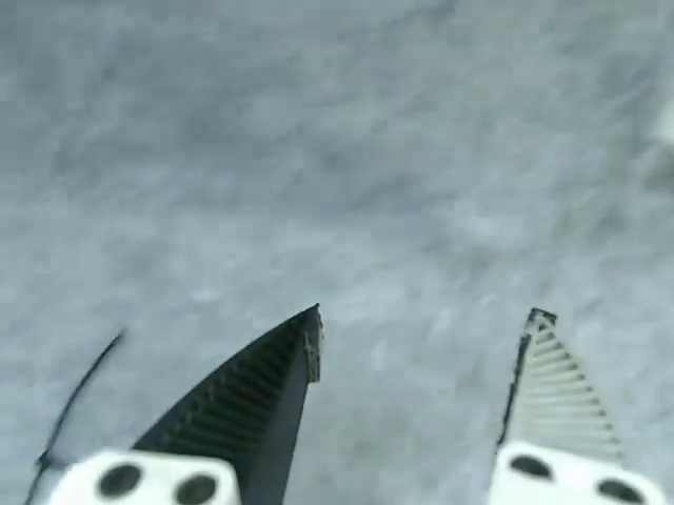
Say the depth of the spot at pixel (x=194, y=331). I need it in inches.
approx. 6.4 inches
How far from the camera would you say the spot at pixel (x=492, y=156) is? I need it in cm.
approx. 13.0 centimetres
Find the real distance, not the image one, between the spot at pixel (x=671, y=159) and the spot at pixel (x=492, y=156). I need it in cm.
approx. 4.7 centimetres
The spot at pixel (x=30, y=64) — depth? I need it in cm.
approx. 13.0 centimetres
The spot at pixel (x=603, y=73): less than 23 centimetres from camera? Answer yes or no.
yes
